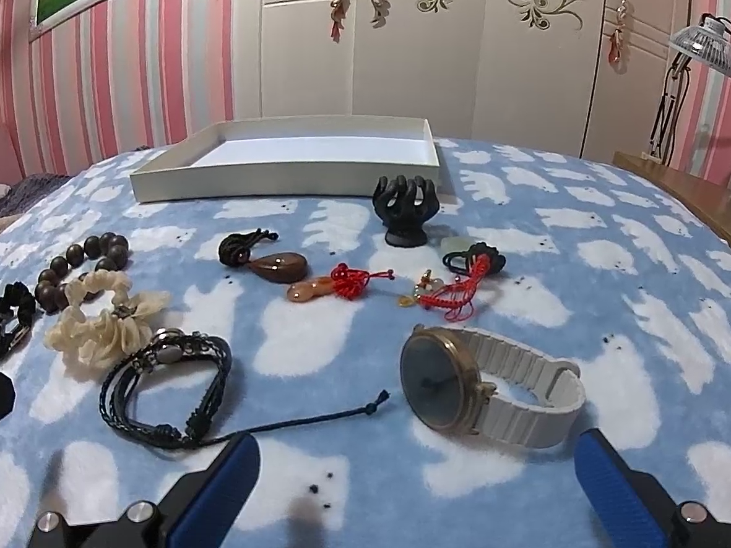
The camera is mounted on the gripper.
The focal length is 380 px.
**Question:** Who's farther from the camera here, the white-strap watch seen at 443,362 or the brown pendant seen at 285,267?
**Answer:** the brown pendant

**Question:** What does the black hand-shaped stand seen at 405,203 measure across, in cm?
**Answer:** around 4.6 centimeters

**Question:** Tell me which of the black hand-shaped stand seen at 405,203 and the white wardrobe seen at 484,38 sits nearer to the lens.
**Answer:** the black hand-shaped stand

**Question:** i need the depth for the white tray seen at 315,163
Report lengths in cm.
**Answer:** around 31.6 centimeters

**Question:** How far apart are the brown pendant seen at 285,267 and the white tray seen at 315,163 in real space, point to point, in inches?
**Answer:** around 5.5 inches

